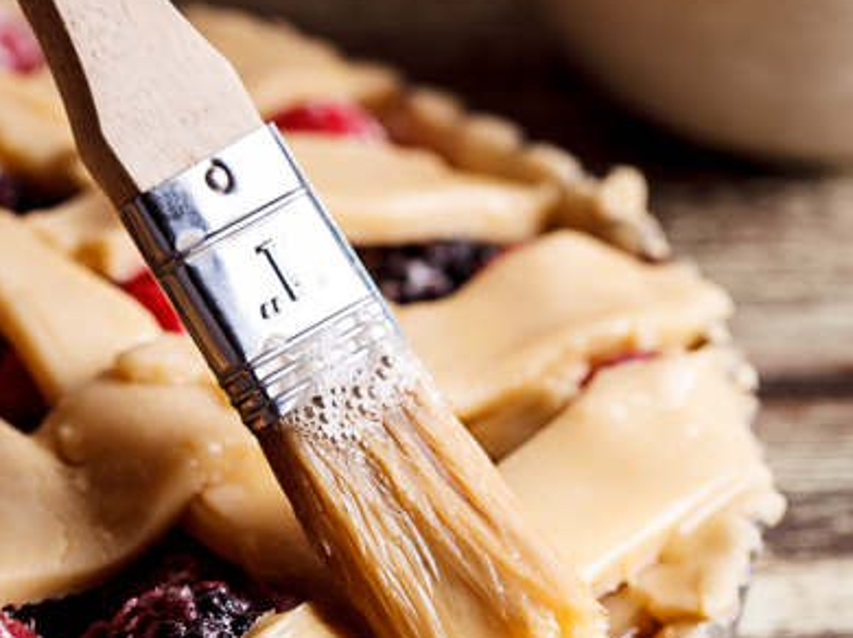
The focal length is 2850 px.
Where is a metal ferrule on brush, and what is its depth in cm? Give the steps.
Location: (261, 276)
Endpoints: (191, 167), (329, 379)
Span in the image = √((329 − 191)² + (379 − 167)²) = 253 px
Real span ≈ 3.6 cm
Distance = focal length × real span ÷ span in the image = 2850 × 3.6 ÷ 253 = 40.6 cm
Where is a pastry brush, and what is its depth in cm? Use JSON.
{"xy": [259, 272], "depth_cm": 40.3}
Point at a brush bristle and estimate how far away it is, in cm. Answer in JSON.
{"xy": [434, 547], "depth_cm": 40.6}
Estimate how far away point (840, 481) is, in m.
0.53
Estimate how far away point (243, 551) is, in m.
0.42
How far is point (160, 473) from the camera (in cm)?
43.1
